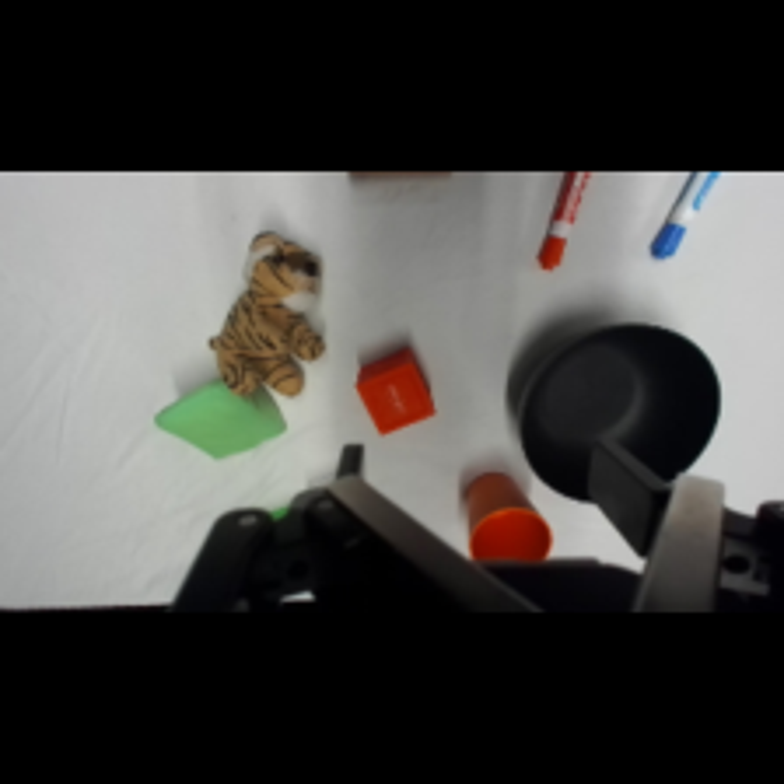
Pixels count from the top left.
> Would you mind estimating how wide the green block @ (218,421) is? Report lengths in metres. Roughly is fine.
0.09
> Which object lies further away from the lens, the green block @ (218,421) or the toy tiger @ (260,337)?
green block
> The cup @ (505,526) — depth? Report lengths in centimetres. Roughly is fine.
46
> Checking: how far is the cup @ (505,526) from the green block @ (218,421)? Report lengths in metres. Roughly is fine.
0.31
